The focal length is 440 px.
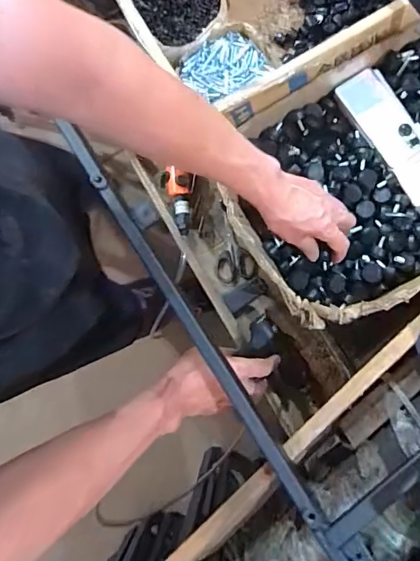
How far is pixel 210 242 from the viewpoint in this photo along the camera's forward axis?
2.624 ft

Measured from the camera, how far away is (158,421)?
58.3 cm

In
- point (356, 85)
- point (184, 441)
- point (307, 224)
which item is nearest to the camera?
point (307, 224)

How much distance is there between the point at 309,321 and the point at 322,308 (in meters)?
0.02

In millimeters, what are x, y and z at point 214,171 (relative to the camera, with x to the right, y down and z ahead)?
(9, -127, 482)

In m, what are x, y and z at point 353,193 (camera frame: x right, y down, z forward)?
(0.221, -0.135, 0.620)

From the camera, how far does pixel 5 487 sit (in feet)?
1.58

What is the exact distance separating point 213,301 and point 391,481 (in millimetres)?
385

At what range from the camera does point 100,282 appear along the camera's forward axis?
1.08 m

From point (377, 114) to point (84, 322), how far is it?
0.57 meters

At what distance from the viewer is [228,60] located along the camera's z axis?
0.68m

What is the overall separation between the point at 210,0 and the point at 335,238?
462 mm

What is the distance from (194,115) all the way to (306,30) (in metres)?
0.43

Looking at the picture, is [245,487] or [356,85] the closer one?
[245,487]

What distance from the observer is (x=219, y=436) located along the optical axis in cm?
144.0

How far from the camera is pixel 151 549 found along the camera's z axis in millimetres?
1206

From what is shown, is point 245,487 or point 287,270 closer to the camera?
point 245,487

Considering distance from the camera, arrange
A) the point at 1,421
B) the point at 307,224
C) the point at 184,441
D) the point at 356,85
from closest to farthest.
the point at 307,224, the point at 356,85, the point at 1,421, the point at 184,441

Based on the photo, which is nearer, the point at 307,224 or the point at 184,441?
the point at 307,224

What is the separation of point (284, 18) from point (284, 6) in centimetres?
2.4

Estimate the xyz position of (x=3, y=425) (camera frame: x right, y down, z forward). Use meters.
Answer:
(-0.454, 0.306, 1.257)

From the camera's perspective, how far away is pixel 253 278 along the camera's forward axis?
2.526 ft

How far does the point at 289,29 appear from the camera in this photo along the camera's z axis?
0.70 m
